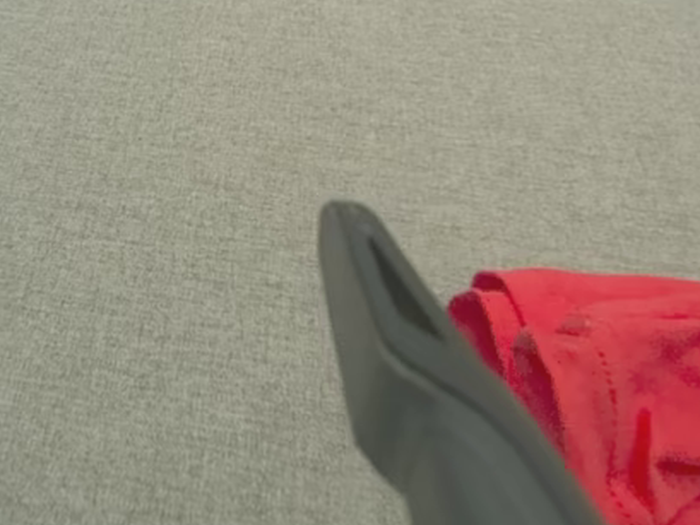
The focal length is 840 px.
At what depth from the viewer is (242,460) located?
199mm

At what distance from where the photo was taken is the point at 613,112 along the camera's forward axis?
1.042ft

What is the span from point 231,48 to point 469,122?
0.290ft

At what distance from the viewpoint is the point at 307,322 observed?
0.745ft

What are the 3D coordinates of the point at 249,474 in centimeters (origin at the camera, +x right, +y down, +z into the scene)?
(-2.3, 4.9, 19.7)

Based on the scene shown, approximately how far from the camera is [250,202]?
25.3cm

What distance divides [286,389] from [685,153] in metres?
0.168

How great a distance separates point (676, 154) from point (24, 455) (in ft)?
0.746

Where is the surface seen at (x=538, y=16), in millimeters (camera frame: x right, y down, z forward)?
(75, -100, 364)

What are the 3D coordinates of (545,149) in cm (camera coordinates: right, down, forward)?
(6.1, -3.7, 29.6)

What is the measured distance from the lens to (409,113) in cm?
29.8

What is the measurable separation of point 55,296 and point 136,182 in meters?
0.050

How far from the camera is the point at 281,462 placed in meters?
0.201

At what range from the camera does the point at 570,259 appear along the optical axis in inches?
10.25

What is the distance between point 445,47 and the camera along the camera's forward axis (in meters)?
0.333

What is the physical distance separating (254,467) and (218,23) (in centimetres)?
18.9

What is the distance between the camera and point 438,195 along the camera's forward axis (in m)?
0.270
